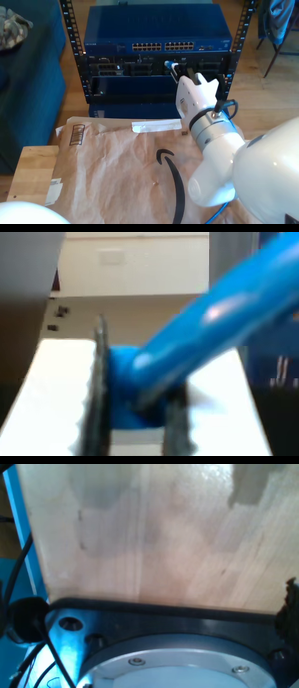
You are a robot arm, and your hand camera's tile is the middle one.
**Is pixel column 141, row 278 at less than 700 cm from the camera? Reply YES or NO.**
YES

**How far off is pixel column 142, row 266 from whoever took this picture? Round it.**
The depth is 351 cm.

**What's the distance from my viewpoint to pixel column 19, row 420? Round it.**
9 cm.

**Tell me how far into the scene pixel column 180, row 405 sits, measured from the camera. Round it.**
Somewhere near 9 cm.

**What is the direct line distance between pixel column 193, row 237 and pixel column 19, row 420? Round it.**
Around 339 cm.

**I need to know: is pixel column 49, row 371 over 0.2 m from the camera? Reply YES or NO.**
NO

